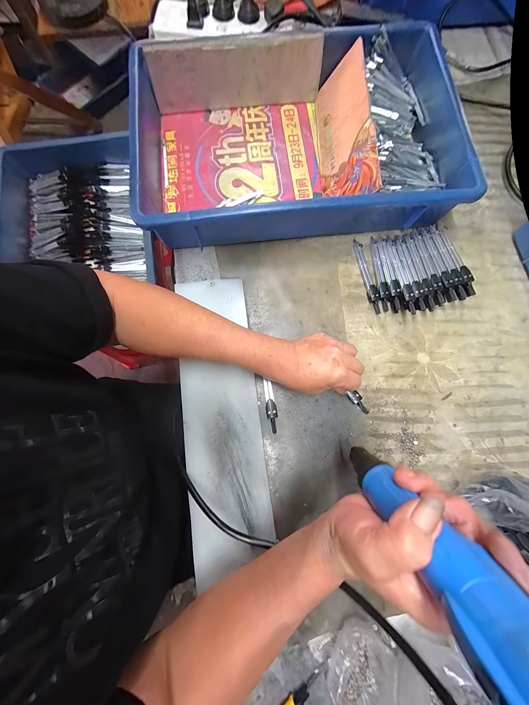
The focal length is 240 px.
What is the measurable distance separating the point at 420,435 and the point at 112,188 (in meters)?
0.734

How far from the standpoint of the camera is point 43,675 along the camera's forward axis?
13.2cm

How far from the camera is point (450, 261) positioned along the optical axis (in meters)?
0.325

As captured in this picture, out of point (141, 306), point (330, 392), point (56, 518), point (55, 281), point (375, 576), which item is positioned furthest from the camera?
point (330, 392)

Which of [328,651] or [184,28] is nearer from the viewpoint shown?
[328,651]

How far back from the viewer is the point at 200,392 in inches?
11.99

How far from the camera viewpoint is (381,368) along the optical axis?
0.325 metres

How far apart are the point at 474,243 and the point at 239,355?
1.257 ft

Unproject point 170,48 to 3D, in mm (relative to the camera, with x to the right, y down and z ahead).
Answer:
(-125, -403, 323)

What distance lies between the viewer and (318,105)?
390 millimetres

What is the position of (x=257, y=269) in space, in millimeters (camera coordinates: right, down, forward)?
(-10, -118, 347)

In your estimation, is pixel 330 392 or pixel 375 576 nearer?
pixel 375 576

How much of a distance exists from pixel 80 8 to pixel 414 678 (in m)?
1.279

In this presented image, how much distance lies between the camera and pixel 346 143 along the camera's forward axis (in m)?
0.333

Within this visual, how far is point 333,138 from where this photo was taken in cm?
35.3

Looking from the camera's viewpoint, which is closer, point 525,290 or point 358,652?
point 358,652

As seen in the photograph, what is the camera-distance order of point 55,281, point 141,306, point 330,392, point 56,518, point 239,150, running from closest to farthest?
point 56,518, point 55,281, point 141,306, point 330,392, point 239,150

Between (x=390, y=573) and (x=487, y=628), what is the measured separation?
0.145 feet

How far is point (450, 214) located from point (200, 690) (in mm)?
584

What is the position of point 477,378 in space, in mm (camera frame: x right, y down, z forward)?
(283, 34, 324)

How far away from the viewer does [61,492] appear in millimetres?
178

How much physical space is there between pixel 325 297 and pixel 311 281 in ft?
0.099

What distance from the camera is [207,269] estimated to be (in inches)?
13.77
